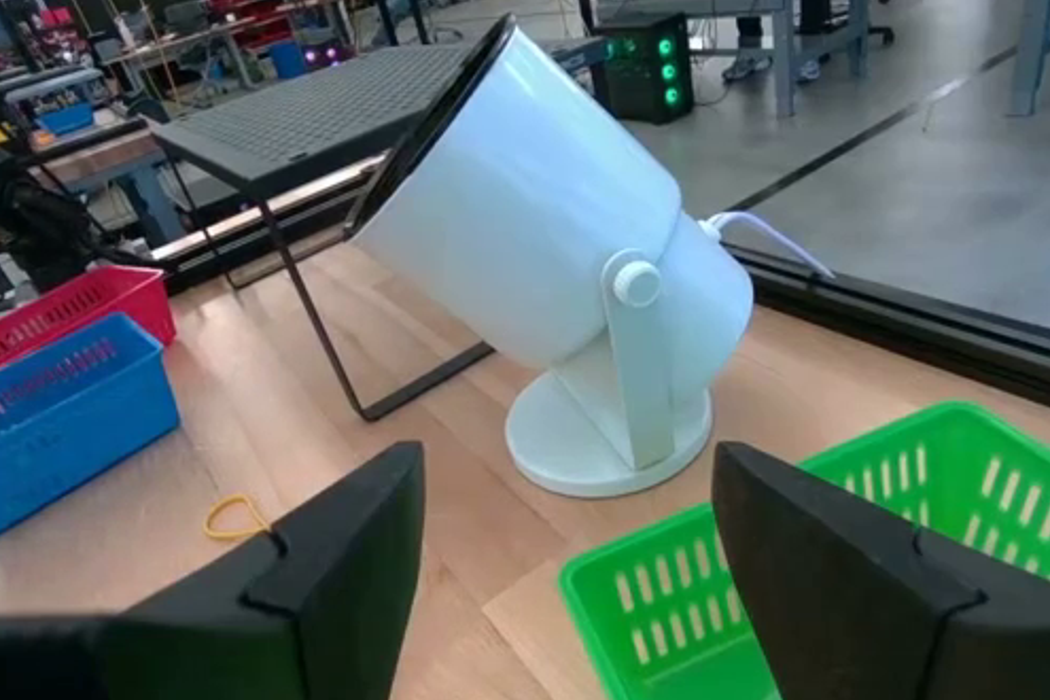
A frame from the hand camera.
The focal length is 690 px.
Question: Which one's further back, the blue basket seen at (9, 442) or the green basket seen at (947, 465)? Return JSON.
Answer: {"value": "blue basket"}

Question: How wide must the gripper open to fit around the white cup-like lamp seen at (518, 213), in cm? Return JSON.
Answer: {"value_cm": 10}

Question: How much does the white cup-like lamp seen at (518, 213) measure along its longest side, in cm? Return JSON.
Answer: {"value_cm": 19}

